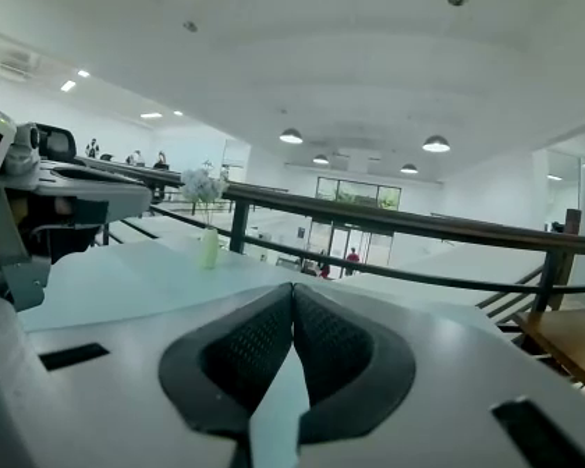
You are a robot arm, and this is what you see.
Seen from the camera, the railing at (x=436, y=234) lies at a depth of 0.66 m.
The depth of the surface at (x=222, y=85) is 3.50 m.
Along the camera's viewing axis, the surface at (x=403, y=105) is 3.55 m out.
Between the surface at (x=458, y=227) and the surface at (x=450, y=84), the one that lies farther from the camera is the surface at (x=450, y=84).
The camera sees the surface at (x=435, y=53) at a depth of 2.00 m.
Relative to the camera, the surface at (x=368, y=91) sits at a depth of 3.39 m.
Seen from the camera, the surface at (x=220, y=294) lies at a depth of 0.55 m.
